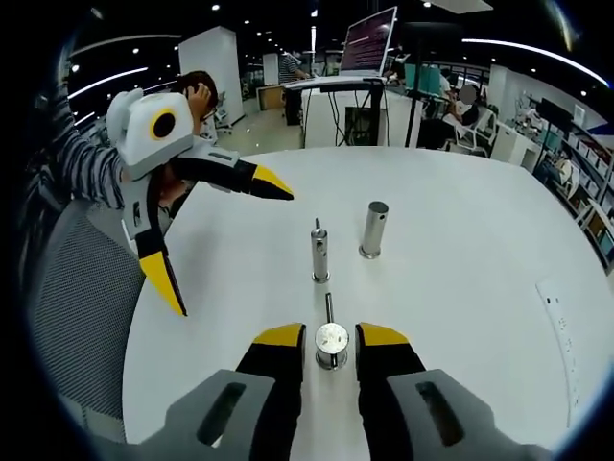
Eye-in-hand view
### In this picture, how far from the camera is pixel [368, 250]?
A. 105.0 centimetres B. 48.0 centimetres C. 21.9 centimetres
C

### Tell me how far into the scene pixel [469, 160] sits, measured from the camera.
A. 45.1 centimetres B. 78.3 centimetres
A

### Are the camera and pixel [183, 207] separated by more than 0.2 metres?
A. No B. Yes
B

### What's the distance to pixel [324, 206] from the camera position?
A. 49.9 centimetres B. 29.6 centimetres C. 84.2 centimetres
B

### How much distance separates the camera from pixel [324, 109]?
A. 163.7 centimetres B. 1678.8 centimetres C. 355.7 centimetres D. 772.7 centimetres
A

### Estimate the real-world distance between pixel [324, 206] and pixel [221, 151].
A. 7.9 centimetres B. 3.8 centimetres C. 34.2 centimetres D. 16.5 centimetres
D

